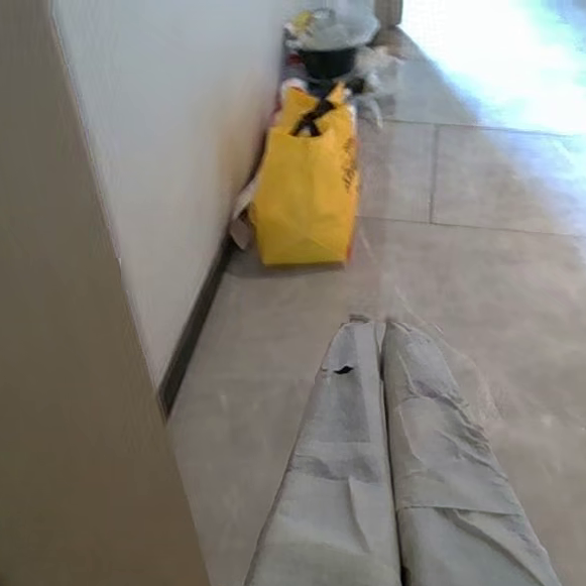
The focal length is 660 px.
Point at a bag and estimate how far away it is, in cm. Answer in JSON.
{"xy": [308, 180], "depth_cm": 105.6}
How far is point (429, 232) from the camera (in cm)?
128.3
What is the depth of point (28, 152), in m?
0.266
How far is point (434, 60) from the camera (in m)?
1.850
